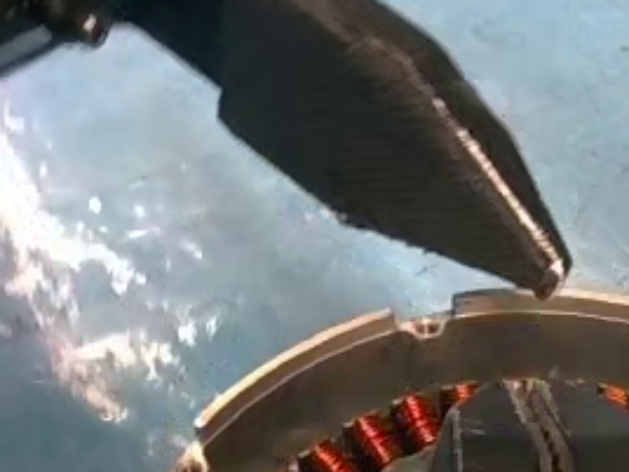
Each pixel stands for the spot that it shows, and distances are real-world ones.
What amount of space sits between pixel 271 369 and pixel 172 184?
81 mm

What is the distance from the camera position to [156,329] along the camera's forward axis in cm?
16.3

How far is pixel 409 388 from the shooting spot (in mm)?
121

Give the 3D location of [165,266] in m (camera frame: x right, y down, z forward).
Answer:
(-0.026, 0.006, 0.173)

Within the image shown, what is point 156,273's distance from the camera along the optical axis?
0.17 meters

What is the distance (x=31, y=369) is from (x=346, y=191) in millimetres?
71

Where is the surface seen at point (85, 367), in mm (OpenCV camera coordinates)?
(-38, 22, 159)

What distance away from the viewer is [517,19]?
0.709ft

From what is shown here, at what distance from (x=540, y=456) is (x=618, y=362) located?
0.04 meters

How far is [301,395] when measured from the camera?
0.386ft

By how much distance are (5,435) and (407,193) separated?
80mm

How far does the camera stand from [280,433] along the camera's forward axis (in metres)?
0.12

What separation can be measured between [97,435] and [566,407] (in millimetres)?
86

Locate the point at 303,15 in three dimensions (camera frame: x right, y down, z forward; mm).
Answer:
(-1, -25, 109)

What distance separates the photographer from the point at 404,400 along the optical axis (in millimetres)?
118

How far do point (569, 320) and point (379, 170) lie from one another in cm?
3.1

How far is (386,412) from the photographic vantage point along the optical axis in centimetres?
12.0

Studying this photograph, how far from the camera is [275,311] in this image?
164mm
